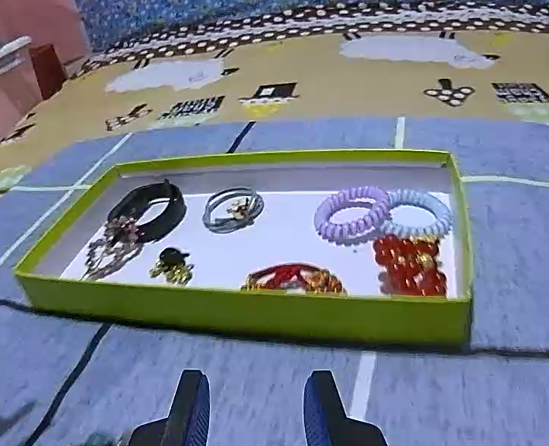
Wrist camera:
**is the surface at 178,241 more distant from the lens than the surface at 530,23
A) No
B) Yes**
A

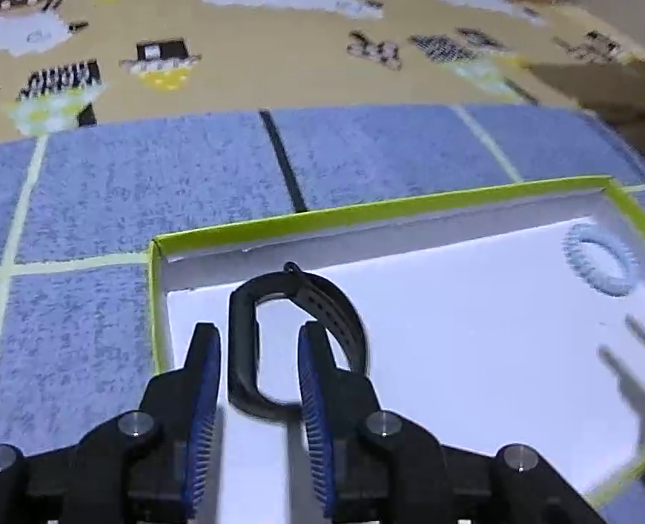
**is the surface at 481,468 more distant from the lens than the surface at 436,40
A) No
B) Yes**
A

